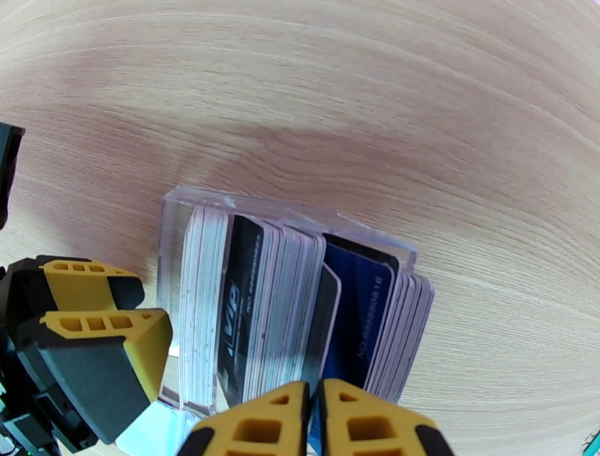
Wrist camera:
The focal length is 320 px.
Point the gripper at the black card near (244, 250): going by the camera picture, up or down? -> Up.
What's the forward offset of the black card near (244, 250) from the fingertips along the tool axis? -> About 34mm along the axis.
Which side of the fingers is the black card near (244, 250) on, and how far over? -> Just about 24mm left.
